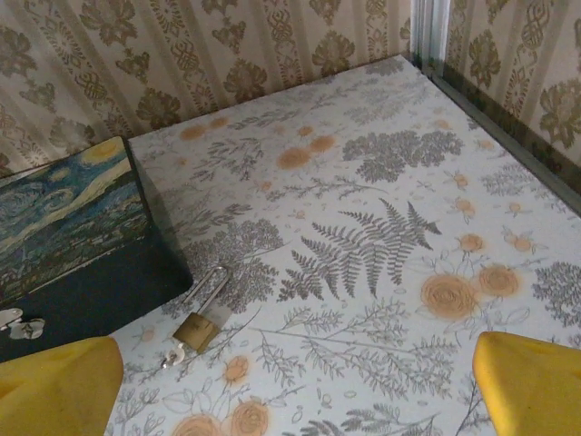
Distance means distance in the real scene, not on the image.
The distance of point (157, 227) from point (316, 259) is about 0.141 metres.
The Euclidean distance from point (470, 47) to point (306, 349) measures 0.453 metres.
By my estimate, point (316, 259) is 0.328 metres from the camera.
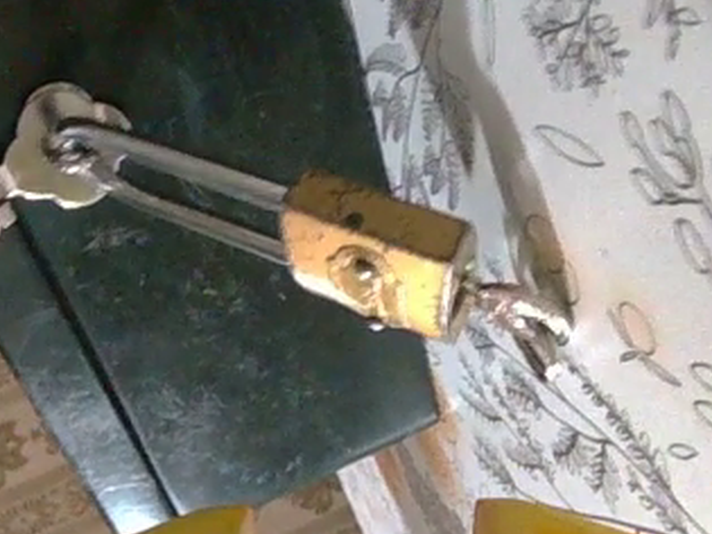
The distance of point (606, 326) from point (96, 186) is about 0.090 metres.
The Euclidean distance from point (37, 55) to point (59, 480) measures 0.763 metres.
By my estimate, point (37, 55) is 0.145 metres from the camera.
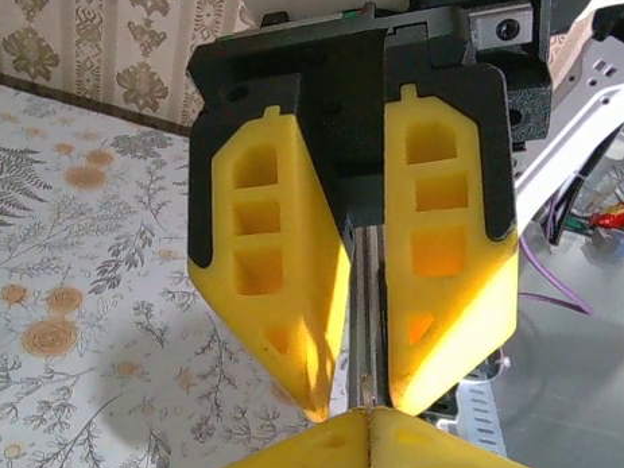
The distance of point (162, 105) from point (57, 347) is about 0.415 metres.
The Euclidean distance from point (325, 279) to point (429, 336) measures 0.034 metres.
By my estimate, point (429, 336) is 0.095 metres from the camera.
